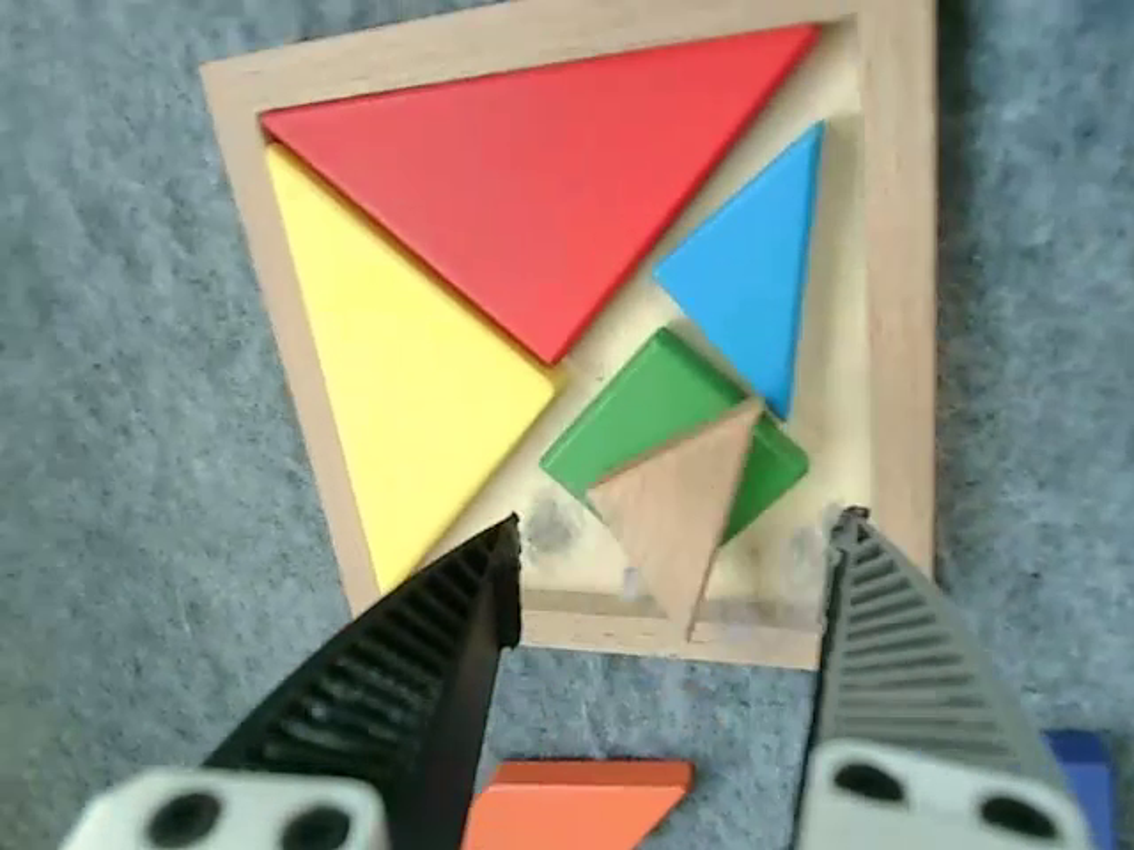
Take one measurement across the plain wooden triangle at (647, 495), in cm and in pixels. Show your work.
True size ≈ 2.3 cm
Edges: (600, 480), (727, 521)
Size in pixels = √((727 − 600)² + (521 − 480)²) = 133 px
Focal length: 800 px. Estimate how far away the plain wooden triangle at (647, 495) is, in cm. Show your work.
Depth = focal length × true size / size in pixels = 800 × 2.3 / 133 = 13.8 cm
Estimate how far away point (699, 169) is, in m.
0.124
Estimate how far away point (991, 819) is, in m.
0.071
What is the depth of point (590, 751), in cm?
19.0
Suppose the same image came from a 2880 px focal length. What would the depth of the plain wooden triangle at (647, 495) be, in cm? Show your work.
Depth = focal length × true size / size in pixels = 2880 × 2.3 / 133 = 49.8 cm
